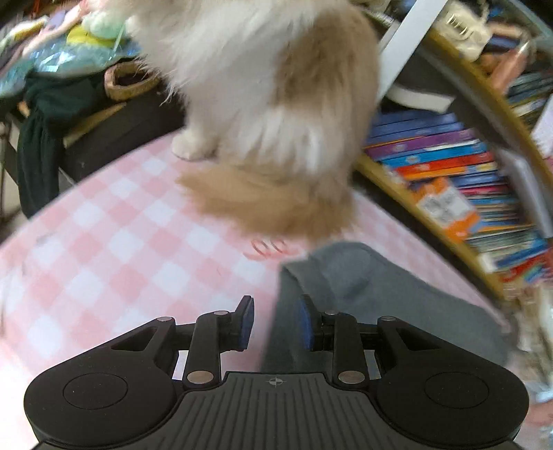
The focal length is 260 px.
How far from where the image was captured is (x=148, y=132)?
0.922 ft

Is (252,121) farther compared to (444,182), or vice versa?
(444,182)

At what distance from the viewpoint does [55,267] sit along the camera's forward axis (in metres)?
0.150

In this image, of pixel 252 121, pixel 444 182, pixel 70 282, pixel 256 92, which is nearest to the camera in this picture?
pixel 70 282

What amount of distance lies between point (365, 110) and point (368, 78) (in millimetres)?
39

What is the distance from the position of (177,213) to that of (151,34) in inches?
6.76

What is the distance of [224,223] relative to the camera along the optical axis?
259mm

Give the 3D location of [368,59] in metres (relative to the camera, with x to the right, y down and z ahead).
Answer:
(0.101, -0.198, 0.220)

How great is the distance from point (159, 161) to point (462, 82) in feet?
1.903

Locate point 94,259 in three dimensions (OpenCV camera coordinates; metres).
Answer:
(-0.149, 0.017, 0.173)

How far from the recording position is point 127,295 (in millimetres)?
170

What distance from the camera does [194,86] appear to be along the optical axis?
7.74 inches

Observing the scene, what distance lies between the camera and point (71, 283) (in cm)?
15.1

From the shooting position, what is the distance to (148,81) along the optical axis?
285 mm

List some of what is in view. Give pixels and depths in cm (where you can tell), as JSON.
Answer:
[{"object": "fluffy cream-and-tan cat", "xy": [270, 114], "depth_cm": 23.1}, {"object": "bookshelf", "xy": [460, 180]}, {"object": "pink checked worktop", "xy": [114, 263], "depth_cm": 18.0}]

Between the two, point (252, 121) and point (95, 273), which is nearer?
point (95, 273)

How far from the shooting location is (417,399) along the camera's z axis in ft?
0.151

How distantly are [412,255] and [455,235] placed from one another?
192mm
